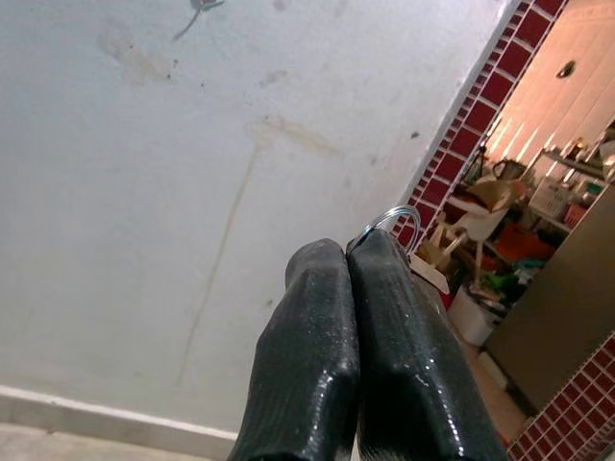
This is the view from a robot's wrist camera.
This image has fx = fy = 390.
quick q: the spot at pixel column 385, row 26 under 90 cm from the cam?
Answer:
yep
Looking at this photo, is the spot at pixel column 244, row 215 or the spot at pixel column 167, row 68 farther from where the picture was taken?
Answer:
spot at pixel column 244, row 215
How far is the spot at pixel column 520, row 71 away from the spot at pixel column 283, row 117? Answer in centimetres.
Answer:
37.8
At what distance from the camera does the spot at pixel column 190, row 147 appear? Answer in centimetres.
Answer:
65.1
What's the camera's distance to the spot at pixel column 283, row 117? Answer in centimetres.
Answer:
64.7
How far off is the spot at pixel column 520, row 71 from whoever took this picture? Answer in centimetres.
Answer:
60.6
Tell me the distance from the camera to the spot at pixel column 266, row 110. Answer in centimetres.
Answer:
64.0
